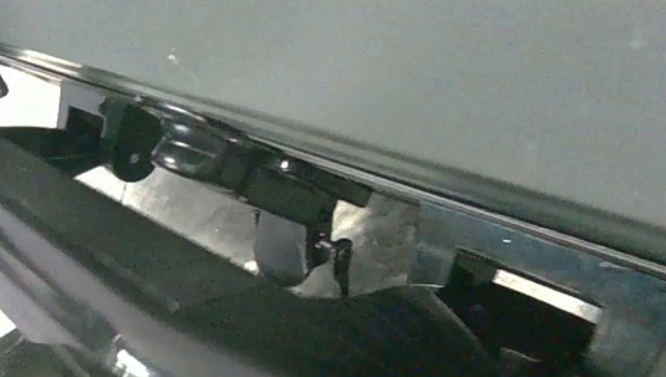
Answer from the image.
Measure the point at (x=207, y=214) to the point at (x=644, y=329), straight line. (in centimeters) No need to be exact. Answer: approx. 14 centimeters
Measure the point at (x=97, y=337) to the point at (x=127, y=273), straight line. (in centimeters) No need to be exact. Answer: approx. 1 centimeter
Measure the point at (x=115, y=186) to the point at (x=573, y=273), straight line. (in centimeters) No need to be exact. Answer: approx. 19 centimeters
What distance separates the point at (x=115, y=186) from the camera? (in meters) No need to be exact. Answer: approx. 0.23 meters
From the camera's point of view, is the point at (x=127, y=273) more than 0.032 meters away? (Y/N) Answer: Y
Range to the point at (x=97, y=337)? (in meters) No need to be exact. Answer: approx. 0.07 meters
